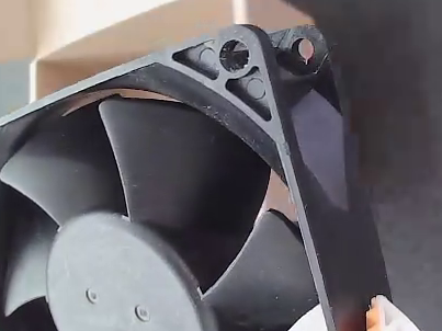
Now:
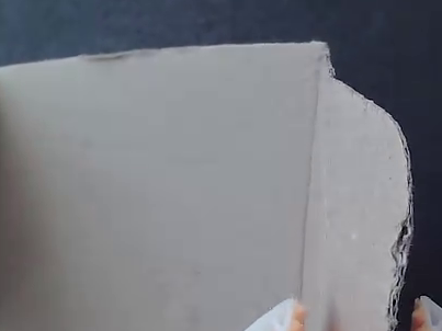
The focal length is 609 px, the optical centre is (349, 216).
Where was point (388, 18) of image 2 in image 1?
out of view
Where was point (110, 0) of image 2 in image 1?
out of view
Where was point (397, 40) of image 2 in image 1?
out of view
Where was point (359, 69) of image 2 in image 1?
out of view
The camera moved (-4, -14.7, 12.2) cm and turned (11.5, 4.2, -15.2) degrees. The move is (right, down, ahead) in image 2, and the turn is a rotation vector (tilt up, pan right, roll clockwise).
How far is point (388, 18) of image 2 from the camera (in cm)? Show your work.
Match in image 1: out of view, so can't triangulate
Depth by eye ≈ 31.4 cm
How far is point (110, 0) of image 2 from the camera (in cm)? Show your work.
Match in image 1: out of view, so can't triangulate
Depth by eye ≈ 37.7 cm
